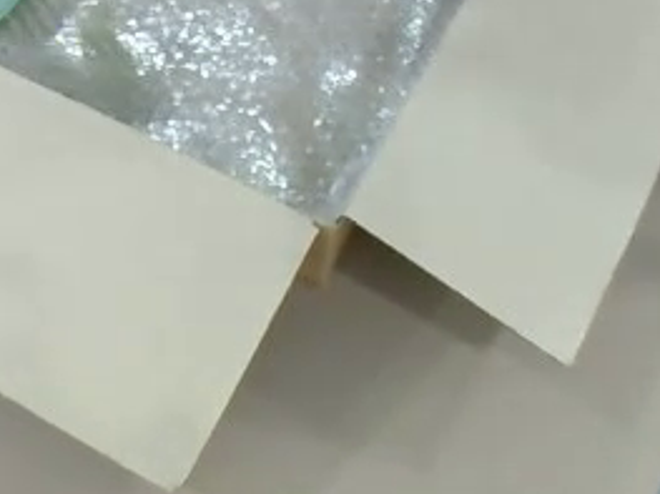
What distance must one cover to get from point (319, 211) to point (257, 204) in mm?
100

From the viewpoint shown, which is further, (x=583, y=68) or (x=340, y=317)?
(x=340, y=317)

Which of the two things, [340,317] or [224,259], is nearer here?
[224,259]

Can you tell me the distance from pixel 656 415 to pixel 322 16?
283 mm

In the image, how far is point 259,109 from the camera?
0.486 metres

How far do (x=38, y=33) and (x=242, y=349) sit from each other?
24.7cm

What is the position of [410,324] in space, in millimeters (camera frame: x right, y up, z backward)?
(41, -39, -463)

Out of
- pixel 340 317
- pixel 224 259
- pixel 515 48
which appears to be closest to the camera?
pixel 224 259

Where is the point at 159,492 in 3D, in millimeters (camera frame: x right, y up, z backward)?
(-83, -120, -429)

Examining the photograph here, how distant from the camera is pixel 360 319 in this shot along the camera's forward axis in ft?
1.517

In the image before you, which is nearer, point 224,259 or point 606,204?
point 224,259

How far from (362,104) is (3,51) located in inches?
8.08

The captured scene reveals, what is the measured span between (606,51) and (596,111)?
0.033m

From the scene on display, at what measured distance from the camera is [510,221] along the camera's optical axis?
0.388 meters

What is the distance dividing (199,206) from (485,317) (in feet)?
0.563

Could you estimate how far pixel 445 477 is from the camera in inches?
17.36

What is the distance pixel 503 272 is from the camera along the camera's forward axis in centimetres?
38.3

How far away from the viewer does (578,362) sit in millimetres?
463

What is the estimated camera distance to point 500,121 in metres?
0.394

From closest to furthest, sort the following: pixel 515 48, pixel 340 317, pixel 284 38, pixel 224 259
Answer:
pixel 224 259, pixel 515 48, pixel 340 317, pixel 284 38

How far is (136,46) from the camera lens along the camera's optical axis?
0.495 m

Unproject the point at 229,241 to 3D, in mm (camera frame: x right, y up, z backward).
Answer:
(-41, 2, -372)

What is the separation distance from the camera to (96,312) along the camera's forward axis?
374 millimetres
